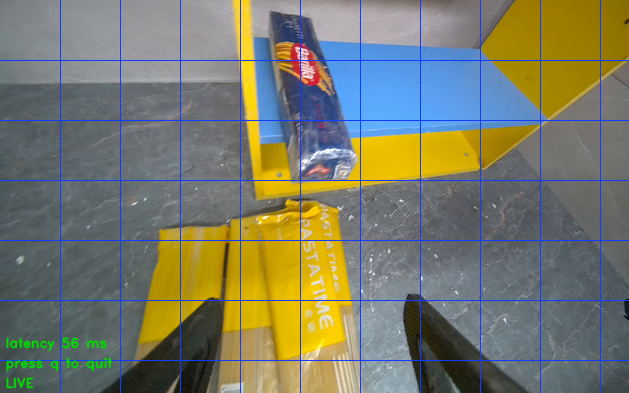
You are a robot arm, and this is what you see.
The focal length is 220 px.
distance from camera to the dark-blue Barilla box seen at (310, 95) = 0.237 m.
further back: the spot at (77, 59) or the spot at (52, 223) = The spot at (77, 59).
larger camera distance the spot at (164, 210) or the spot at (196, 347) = The spot at (164, 210).
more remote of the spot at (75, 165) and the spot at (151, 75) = The spot at (151, 75).
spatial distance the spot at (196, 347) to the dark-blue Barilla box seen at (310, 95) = 0.219 m.
